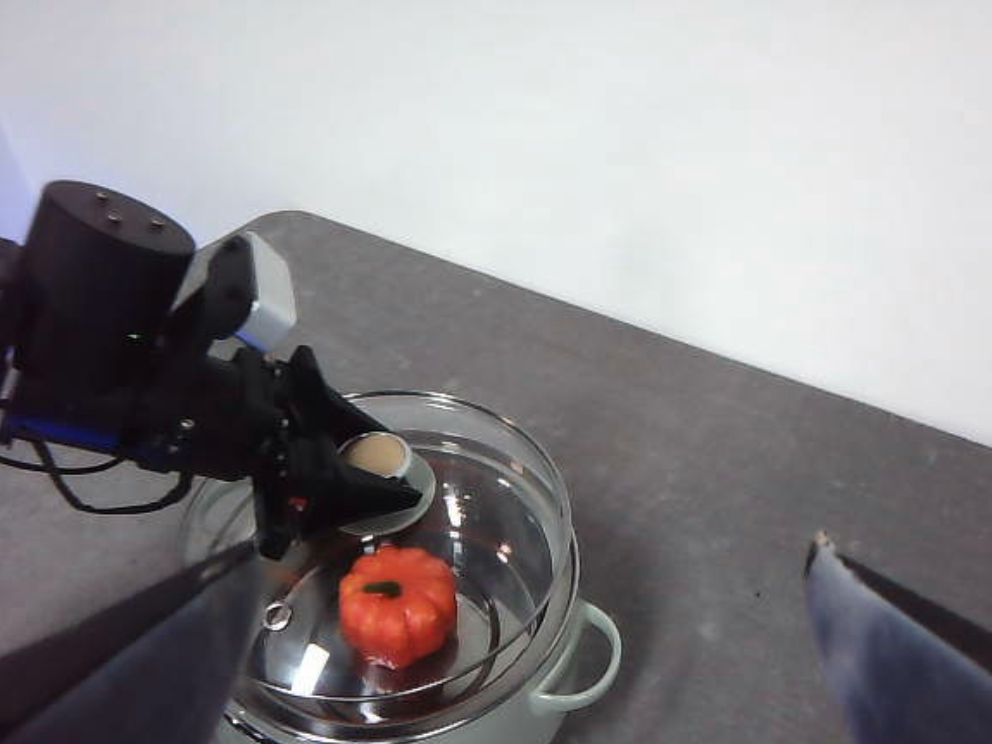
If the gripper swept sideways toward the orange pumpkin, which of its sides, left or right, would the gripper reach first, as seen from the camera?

right

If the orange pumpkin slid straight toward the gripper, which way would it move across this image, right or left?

right

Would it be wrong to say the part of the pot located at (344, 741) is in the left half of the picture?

no

